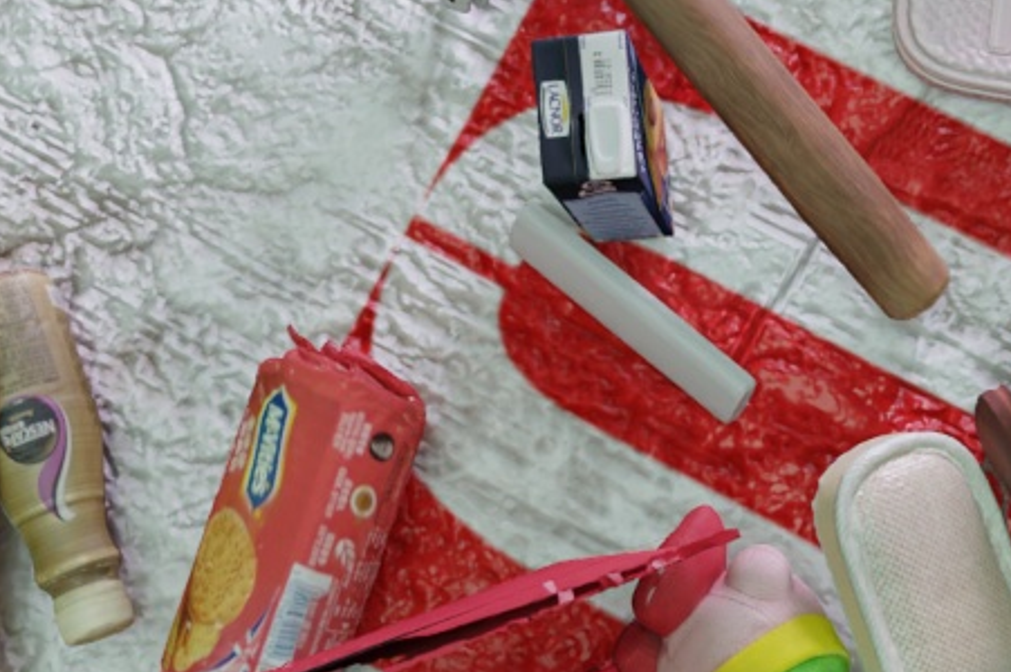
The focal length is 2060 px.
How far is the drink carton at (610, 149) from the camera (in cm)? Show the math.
Endpoints: (593, 32), (611, 243)
Physical span ≈ 8.9 cm
Span in the image = sqrt((611 - 593)^2 + (243 - 32)^2) = 212 px
Depth = focal length * physical span / span in the image = 2060 * 8.9 / 212 = 86.5 cm
